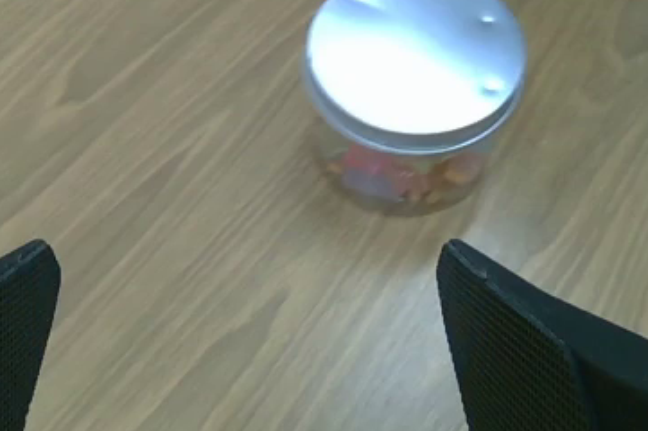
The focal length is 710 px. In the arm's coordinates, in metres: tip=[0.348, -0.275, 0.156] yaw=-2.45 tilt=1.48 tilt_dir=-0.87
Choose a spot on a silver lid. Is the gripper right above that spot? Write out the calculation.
Silver lid: pixel (415, 51)
Spot straight below the gripper: (290, 427)
Error right in the picture ~ 0.054 m
Error up in the picture ~ 0.119 m
Picture right, in the arm's axes = (cos(yaw), sin(yaw)) = (cos(-2.45), sin(-2.45)) = (-0.770, -0.638)
Picture up, in the arm's axes = (-sin(yaw), cos(yaw)) = (0.638, -0.770)
Move = error right * picture right + error up * picture up = 0.054 * (-0.770, -0.638) + 0.119 * (0.638, -0.770) = (0.034, -0.126) m
Goal = tip + move = (0.348, -0.275) + (0.034, -0.126) = (0.382, -0.401) m
Distance to move = sqrt(0.034**2 + (-0.126)**2) = 0.131 m
Lined up (within 0.02 m)? 0.131 >= 0.02, so no
